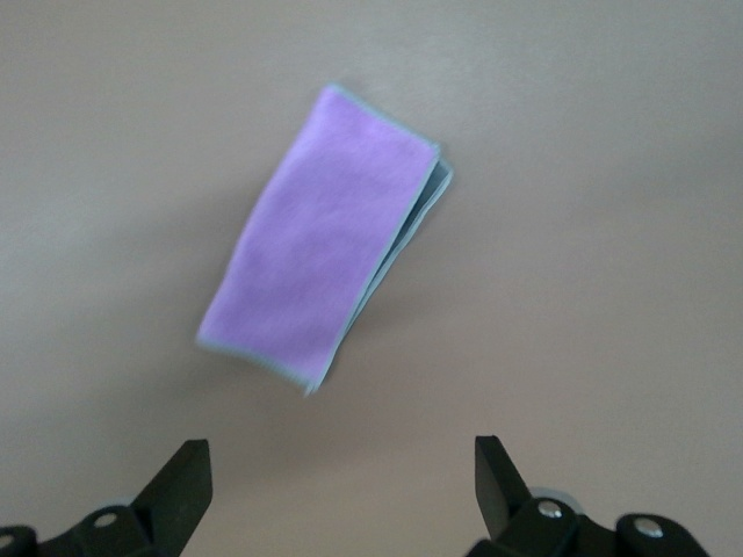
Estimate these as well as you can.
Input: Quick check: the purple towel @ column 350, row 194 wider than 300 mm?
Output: Nope.
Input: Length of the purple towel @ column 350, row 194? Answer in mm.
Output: 240 mm.
